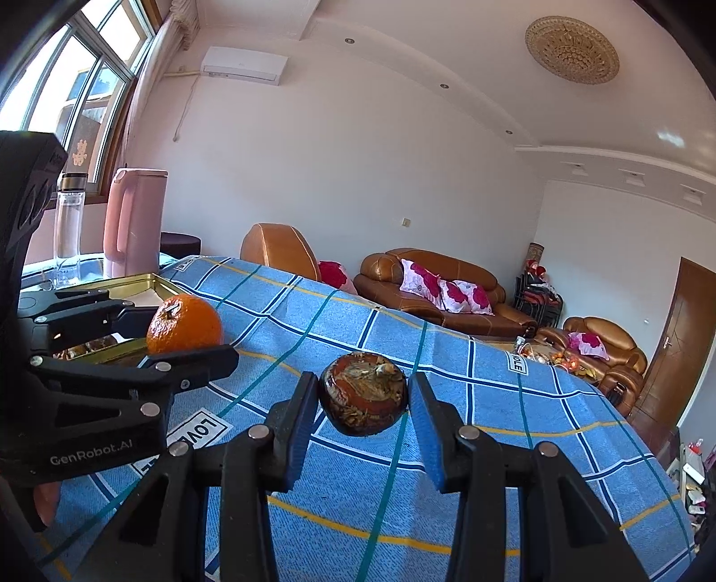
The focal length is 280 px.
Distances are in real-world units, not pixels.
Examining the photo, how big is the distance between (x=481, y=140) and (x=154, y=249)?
3.752m

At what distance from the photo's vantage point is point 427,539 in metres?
0.136

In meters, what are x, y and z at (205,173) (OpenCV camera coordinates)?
(-1.399, -1.211, 1.952)

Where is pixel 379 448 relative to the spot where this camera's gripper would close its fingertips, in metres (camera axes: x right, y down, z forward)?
(0.015, 0.090, 0.095)

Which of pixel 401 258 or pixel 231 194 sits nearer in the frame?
pixel 231 194

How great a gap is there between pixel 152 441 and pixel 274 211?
2.577m

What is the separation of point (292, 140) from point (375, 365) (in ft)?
8.671

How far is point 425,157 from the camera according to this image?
2686 mm

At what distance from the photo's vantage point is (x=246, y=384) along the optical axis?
260mm

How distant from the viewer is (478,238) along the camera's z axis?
10.978 ft

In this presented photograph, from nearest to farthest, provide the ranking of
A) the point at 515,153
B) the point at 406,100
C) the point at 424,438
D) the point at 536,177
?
the point at 424,438
the point at 406,100
the point at 515,153
the point at 536,177

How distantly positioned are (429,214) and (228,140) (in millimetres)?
2284

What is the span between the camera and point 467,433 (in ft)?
0.243

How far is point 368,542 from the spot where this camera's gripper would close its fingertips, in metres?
0.115

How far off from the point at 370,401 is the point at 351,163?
108.30 inches

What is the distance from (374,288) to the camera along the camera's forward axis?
2.433 metres

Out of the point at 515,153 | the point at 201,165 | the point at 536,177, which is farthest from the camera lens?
the point at 536,177

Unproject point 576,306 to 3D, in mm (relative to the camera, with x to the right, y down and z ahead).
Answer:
(3094, -21, 3074)

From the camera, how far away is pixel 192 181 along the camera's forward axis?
1.932m

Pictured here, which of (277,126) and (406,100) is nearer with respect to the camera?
(277,126)

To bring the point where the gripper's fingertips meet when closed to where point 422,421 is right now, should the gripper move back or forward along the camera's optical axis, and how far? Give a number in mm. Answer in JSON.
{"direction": "back", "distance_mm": 37}

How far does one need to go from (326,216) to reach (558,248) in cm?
350.3

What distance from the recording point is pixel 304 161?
7.433 feet

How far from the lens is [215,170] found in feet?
6.513

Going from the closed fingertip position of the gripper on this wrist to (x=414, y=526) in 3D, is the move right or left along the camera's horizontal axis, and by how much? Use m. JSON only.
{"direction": "right", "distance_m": 0.035}

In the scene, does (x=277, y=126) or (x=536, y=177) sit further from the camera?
(x=536, y=177)

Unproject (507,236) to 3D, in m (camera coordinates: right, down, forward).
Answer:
(2.159, -1.058, 3.552)
